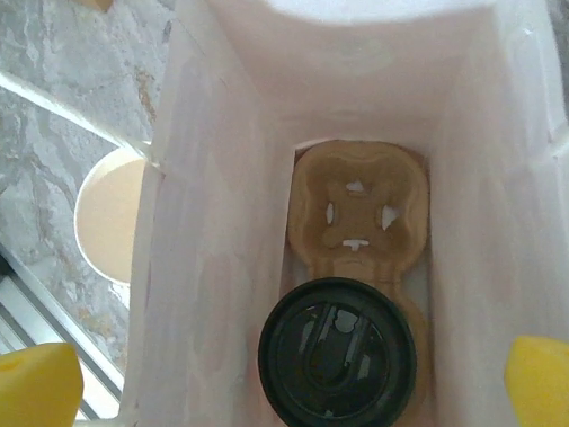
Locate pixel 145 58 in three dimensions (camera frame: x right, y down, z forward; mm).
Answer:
(-142, -160, 445)

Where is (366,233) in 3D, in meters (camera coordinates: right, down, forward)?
(0.071, 0.017, 0.380)

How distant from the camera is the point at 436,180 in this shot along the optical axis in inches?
12.15

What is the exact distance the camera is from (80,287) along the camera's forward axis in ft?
1.369

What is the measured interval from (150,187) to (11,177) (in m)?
0.391

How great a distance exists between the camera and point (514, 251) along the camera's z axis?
0.154 m

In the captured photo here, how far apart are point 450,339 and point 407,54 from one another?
172 millimetres

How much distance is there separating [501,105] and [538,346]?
0.102 m

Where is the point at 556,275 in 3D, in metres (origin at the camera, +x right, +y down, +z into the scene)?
(0.075, 0.017, 0.120)

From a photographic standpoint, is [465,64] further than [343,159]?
No

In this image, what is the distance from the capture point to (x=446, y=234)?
277 millimetres

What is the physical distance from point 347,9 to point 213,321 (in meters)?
0.143

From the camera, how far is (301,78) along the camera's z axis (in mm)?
224

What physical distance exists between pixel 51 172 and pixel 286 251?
0.264 meters

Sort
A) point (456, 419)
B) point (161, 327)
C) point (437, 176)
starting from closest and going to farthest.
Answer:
1. point (161, 327)
2. point (456, 419)
3. point (437, 176)

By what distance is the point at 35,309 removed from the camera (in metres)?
0.422

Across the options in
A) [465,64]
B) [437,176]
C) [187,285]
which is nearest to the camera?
[187,285]

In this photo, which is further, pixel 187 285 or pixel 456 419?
pixel 456 419

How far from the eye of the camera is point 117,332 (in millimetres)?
404

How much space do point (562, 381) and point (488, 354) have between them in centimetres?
12.3

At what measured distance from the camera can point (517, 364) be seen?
0.091 m

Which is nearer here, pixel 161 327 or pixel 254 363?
pixel 161 327

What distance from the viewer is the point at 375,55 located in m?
0.196
